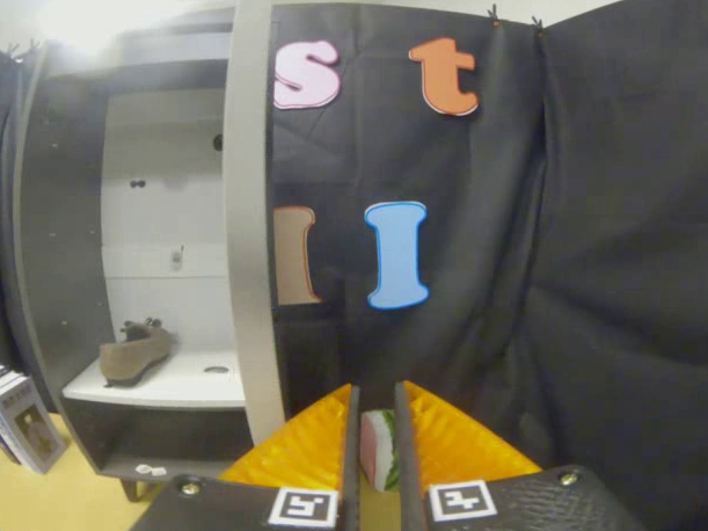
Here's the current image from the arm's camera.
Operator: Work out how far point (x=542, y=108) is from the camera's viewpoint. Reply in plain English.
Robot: Roughly 915 mm.
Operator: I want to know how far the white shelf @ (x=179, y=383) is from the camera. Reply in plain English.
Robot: Its depth is about 539 mm.
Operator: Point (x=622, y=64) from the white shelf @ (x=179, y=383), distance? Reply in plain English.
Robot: Roughly 1235 mm.
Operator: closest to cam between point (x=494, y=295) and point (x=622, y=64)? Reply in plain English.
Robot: Point (x=622, y=64) is nearer.
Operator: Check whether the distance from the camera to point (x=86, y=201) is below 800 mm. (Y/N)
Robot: Y
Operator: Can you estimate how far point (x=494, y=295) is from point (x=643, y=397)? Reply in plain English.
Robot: The distance is about 537 mm.
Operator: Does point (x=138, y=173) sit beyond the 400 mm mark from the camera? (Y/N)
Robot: Y
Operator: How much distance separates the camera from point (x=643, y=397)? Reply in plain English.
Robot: The depth is 632 mm.
